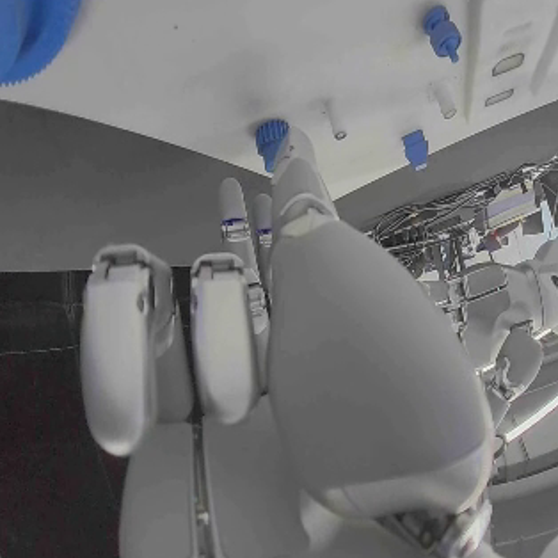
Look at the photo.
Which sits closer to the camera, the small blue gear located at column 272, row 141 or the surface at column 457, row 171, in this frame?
The small blue gear located at column 272, row 141
